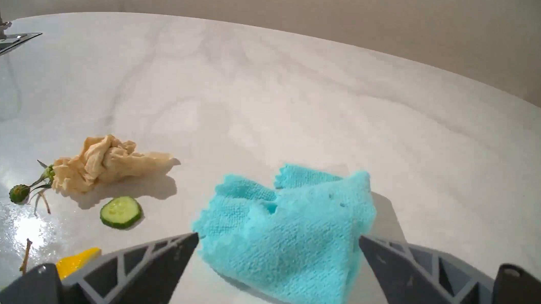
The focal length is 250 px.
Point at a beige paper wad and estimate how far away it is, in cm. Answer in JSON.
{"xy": [107, 162], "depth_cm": 18.3}
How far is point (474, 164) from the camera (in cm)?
28.8
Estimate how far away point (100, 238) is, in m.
0.16
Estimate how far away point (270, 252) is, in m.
0.14
